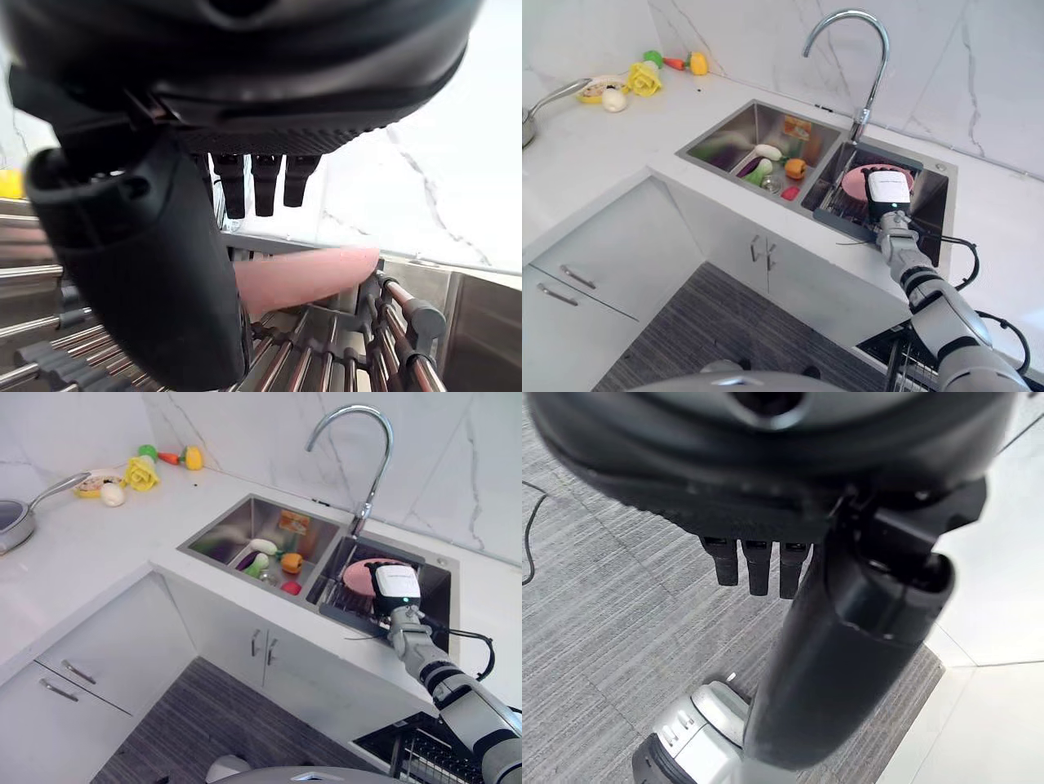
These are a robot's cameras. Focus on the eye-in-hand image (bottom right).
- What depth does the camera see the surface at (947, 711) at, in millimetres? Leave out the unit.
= 627
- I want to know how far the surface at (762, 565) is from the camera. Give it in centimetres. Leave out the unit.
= 14.6
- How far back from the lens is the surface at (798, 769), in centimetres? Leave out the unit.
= 9.0
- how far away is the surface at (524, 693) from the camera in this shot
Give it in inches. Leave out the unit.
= 20.1
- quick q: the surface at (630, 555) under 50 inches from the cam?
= yes
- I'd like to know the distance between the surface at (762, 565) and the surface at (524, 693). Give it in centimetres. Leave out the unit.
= 69.6
